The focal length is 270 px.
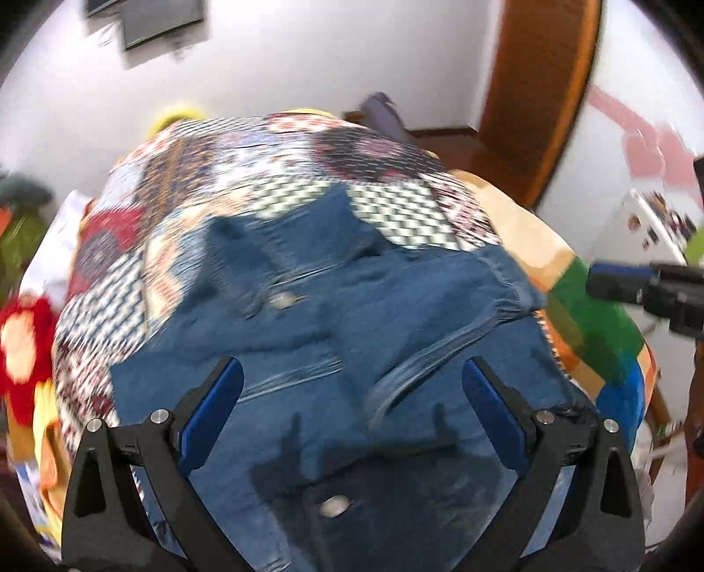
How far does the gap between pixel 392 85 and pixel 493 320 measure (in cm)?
173.4

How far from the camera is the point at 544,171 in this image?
0.95m

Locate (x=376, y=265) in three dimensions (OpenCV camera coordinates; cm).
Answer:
(2.6, -2.0, 30.2)

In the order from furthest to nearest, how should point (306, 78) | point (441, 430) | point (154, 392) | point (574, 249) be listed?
point (306, 78)
point (574, 249)
point (154, 392)
point (441, 430)

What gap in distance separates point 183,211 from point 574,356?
0.57 m

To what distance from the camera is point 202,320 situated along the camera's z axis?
25.8cm

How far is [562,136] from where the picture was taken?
763mm

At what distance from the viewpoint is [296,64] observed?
3.426ft

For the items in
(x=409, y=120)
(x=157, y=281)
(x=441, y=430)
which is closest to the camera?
(x=441, y=430)

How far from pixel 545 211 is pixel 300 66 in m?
1.47

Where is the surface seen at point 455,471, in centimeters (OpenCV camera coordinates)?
(7.6, 14.0, 15.4)

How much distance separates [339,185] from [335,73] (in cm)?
137.7

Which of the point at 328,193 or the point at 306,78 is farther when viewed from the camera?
the point at 306,78

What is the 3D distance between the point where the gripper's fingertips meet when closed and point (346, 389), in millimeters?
113

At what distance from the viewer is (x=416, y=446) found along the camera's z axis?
0.18 meters

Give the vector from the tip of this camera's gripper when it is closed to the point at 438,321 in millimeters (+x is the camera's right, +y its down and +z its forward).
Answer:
(70, -3, 84)

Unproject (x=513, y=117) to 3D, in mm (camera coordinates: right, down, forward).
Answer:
(1136, -1177, 1398)

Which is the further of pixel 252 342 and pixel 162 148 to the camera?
pixel 162 148

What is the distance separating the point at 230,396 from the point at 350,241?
0.746ft

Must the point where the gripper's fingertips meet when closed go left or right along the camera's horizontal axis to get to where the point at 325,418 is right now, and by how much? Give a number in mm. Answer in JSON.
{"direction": "left", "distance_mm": 24}

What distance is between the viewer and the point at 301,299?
0.27 m

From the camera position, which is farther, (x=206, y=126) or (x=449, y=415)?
(x=206, y=126)

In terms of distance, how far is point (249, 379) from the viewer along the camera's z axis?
0.23m

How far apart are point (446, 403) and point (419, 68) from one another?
1.92 meters

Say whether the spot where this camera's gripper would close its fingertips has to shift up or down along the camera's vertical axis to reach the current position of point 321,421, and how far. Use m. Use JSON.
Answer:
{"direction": "down", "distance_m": 0.082}

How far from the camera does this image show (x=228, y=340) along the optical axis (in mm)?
252

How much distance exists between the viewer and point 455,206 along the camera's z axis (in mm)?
386
